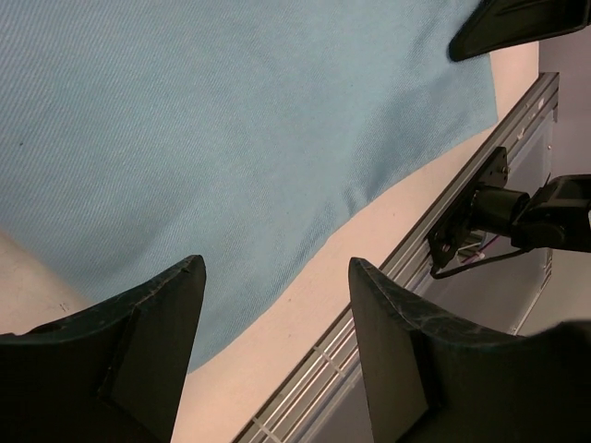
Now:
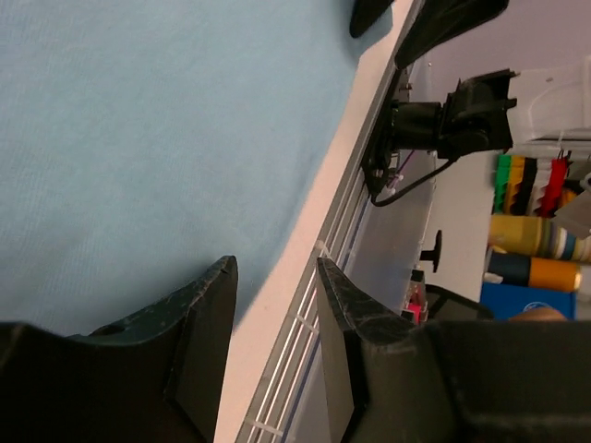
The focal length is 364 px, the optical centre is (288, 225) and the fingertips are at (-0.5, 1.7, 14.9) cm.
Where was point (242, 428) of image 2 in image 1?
[250, 427]
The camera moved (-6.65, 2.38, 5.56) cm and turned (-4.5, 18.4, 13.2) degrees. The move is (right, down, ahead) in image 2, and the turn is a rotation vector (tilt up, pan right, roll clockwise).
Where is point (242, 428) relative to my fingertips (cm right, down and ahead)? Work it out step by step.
In image 1: (250, 427)
Lens distortion: small
With the camera's turn undone = (250, 427) rotated by (4.5, -18.4, -13.2) degrees = (176, 420)
Disparity in x = 176 - 242 = -66 px
Pixels from centre = 176 - 288 = -112 px
Depth = (focal length * move right - pixels from centre * move ahead) / disparity = (364 * (-6.65) - (-112) * 5.56) / (-66) = (-2420.6 - (-622.72)) / (-66) = -1797.88 / (-66) = 27.2 cm
Right of the camera ≈ -3.5 cm
Down from the camera ≈ 15.4 cm
From the fingertips = (right, down, depth) - fingertips = (-3.5, 15.4, 27.2) - (-0.5, 1.7, 14.9) = (-3.0, 13.7, 12.3) cm
Would the fingertips close on that exact spot? no
